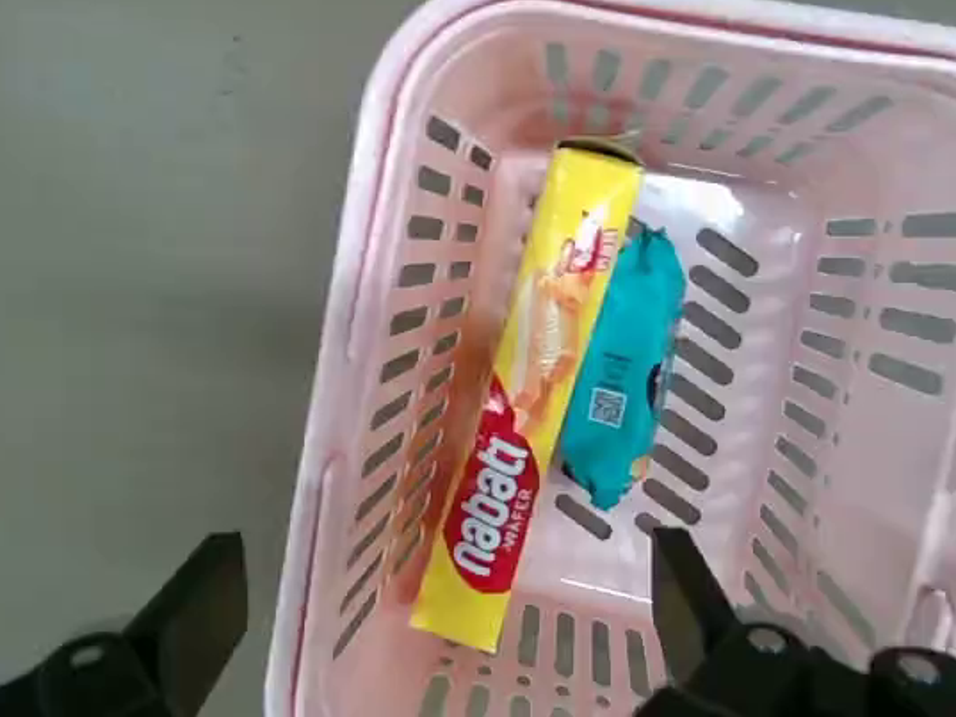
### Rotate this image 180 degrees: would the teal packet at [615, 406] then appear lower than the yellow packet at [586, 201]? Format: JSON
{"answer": "no"}

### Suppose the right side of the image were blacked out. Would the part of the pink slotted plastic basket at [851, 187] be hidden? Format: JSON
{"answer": "yes"}

